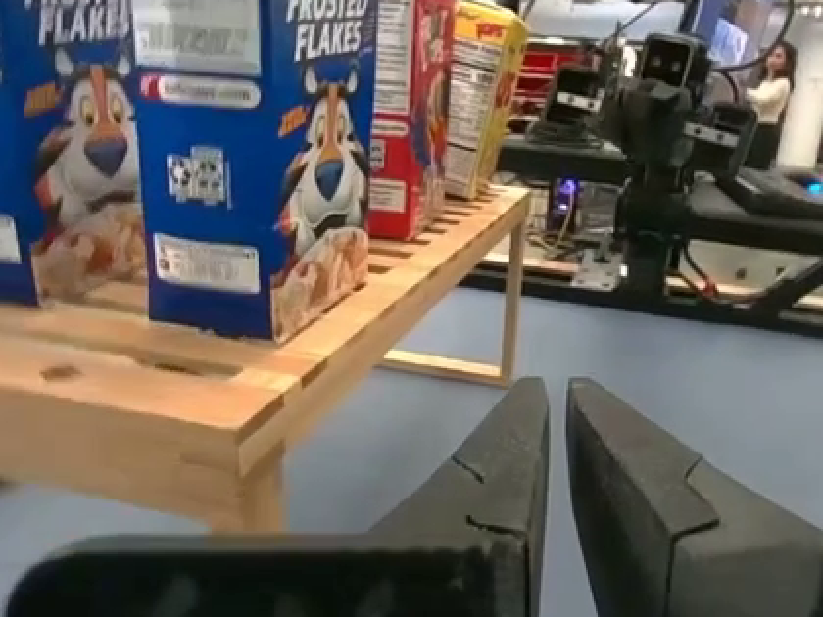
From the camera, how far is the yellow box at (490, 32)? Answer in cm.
39.0
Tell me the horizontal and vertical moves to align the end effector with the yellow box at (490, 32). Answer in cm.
1.7 to the left, 7.4 up
